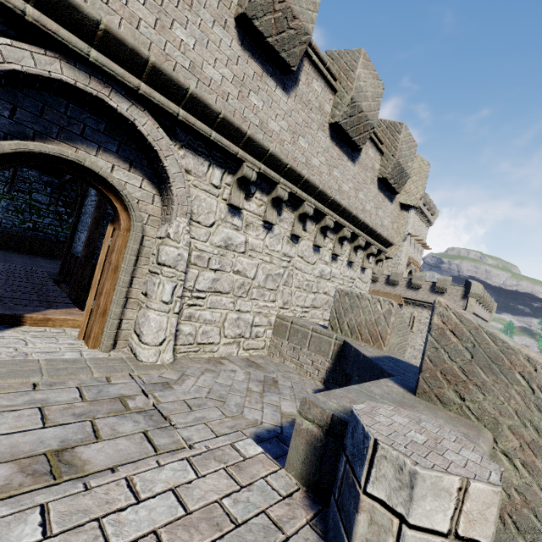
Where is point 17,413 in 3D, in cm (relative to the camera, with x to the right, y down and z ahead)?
(-241, 136, 258)

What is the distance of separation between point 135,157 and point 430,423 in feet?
16.8

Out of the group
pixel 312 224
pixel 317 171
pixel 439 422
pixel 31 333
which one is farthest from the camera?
pixel 312 224

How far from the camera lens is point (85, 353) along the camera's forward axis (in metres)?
4.24

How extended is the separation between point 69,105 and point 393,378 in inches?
220

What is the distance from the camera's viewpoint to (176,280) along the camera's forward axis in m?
4.61

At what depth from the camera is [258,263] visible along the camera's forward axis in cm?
623

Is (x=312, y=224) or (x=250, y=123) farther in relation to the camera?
(x=312, y=224)

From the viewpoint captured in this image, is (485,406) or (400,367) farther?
(400,367)

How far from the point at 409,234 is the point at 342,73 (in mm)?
43239

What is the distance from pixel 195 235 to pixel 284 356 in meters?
3.51

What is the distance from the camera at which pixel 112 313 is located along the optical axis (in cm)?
448

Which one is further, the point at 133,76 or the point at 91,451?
the point at 133,76

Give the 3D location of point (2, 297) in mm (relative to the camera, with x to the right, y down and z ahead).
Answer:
(-5430, 539, 5473)

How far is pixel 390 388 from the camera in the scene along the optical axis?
2680mm

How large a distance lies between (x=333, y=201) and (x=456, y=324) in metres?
5.34

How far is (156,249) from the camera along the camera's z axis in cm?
478

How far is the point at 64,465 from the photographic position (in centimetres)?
218

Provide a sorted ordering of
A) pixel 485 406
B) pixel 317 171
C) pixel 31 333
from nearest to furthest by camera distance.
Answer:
pixel 485 406 < pixel 31 333 < pixel 317 171

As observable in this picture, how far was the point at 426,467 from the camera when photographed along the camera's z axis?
107cm

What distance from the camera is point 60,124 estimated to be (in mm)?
3775

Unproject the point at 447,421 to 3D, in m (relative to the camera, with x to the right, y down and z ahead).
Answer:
(1.39, 1.19, 2.14)

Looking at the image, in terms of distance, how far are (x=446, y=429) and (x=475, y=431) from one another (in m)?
0.87
